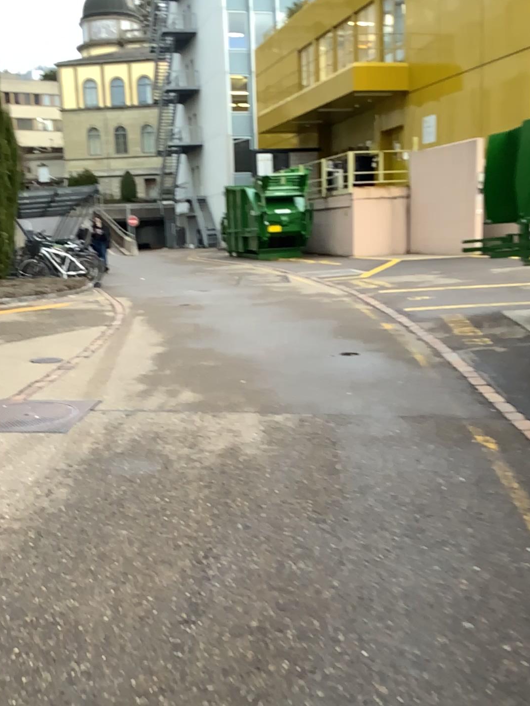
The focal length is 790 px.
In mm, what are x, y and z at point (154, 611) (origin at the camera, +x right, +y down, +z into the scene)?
(-385, 905, 2724)

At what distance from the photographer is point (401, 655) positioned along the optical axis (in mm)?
2475

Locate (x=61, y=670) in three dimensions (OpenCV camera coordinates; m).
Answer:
(-0.62, 0.97, 2.37)

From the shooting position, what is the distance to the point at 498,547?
3.26 m

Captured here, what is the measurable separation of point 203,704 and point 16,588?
3.30ft

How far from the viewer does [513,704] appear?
2246 millimetres

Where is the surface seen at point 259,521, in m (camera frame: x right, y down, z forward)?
(-0.02, 0.76, 3.51)

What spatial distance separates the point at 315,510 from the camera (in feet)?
12.0

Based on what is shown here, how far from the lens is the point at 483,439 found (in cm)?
464

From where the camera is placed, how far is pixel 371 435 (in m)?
4.74

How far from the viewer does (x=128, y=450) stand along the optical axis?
447 cm

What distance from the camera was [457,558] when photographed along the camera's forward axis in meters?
3.15

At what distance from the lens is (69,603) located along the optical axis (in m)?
2.77
